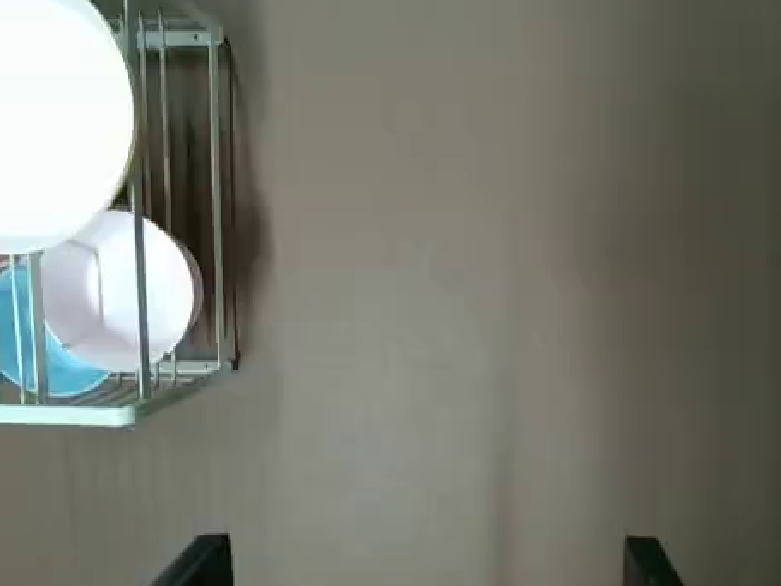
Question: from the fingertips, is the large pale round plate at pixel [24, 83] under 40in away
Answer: Yep.

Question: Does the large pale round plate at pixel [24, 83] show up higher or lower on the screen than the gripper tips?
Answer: Higher.

